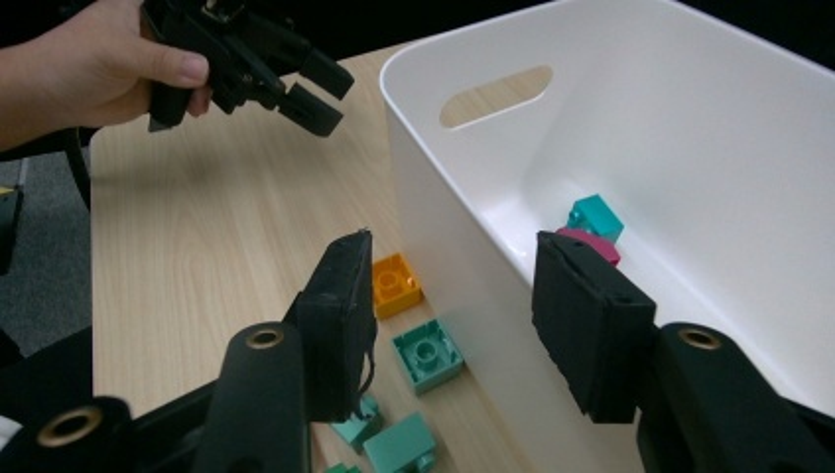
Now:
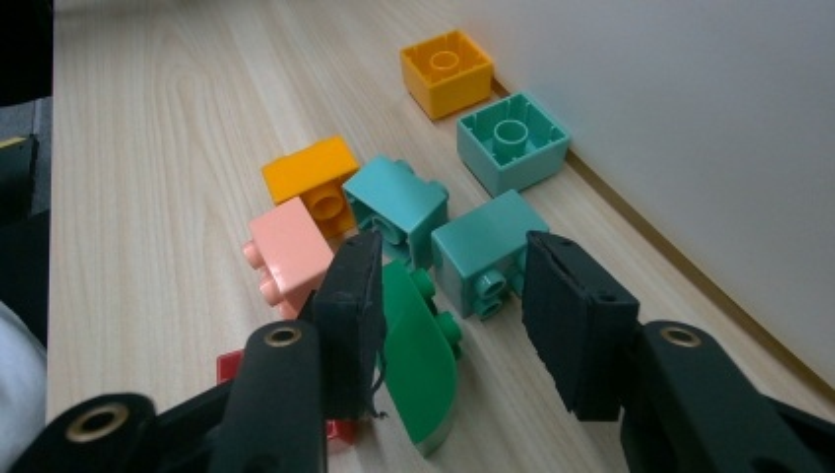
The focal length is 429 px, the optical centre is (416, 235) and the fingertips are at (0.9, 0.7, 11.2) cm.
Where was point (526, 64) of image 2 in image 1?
[444, 298]
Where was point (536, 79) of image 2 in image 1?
[447, 308]
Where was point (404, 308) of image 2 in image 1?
out of view
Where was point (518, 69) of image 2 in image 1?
[436, 299]
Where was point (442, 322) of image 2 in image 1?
out of view
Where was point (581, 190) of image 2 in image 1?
[473, 387]
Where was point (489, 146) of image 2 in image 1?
[410, 363]
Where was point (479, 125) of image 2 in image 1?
[405, 343]
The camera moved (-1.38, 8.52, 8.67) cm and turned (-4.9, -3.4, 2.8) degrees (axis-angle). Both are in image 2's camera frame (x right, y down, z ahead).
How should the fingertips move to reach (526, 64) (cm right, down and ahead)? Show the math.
Match in image 1: (444, 298)
Lens distortion: small
With the camera's turn undone = (444, 298) rotated by (4.9, 3.4, -2.8) degrees = (471, 259)
Parallax in y = 259 - 64 = 195 px
Pixels from centre = 259 - 235 = 24 px
Depth = (focal length * move down - pixels from centre * move ahead) / parallax = (429 * 8.52 - 24 * 8.67) / 195 = (3655.08 - 208.08) / 195 = 3447 / 195 = 17.7 cm
Right of the camera = (x - centre x) * depth / focal length = (526 - 416) * 17.7 / 429 = 4.5 cm
Down from the camera = (y - centre y) * depth / focal length = (64 - 235) * 17.7 / 429 = -7.1 cm
Offset = (right, down, depth) - fingertips = (4.5, -7.1, 17.7) - (0.9, 0.7, 11.2) = (3.6, -7.8, 6.5) cm
Between the fingers? no
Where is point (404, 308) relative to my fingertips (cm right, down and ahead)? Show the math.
Match in image 1: out of view, so can't triangulate
Depth: about 11.9 cm
Right of the camera = (x - centre x) * depth / focal length = (404 - 416) * 11.9 / 429 = -0.3 cm
Down from the camera = (y - centre y) * depth / focal length = (308 - 235) * 11.9 / 429 = 2.0 cm
Offset = (right, down, depth) - fingertips = (-0.3, 2.0, 11.9) - (0.9, 0.7, 11.2) = (-1.2, 1.3, 0.7) cm
Between the fingers? maybe
